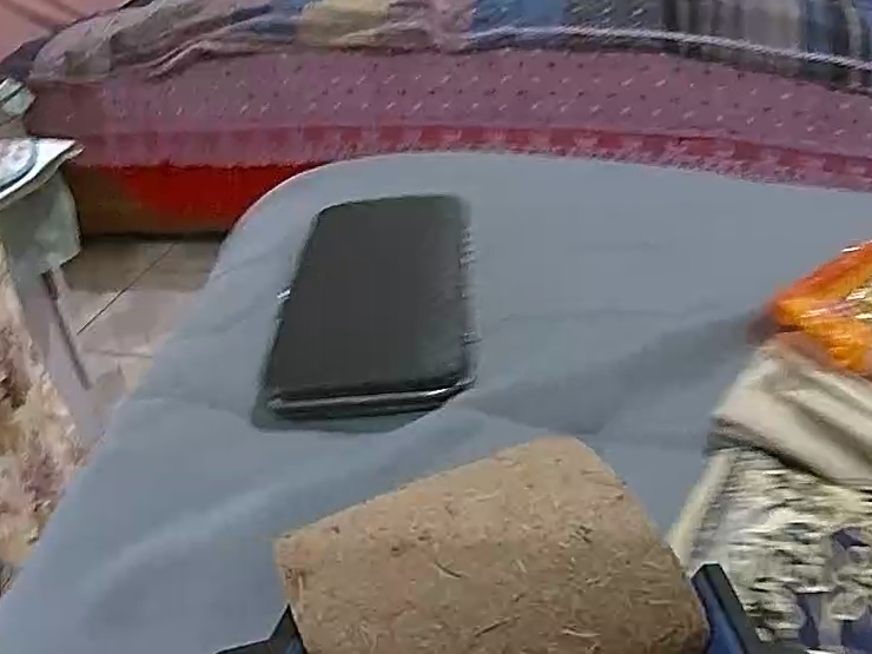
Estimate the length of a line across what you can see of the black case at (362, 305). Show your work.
True size ≈ 8.0 cm
Edge pixels: (282, 309), (468, 302)
Size in the image = √((468 − 282)² + (309 − 302)²) = 186 px
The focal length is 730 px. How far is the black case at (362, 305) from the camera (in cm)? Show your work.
Depth = focal length × true size ÷ size in the image = 730 × 8.0 ÷ 186 = 31.4 cm
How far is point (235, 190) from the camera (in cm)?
133.0
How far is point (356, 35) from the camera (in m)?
1.100
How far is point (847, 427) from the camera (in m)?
0.225
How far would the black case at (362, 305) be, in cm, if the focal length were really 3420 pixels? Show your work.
Depth = focal length × true size ÷ size in the image = 3420 × 8.0 ÷ 186 = 147.1 cm
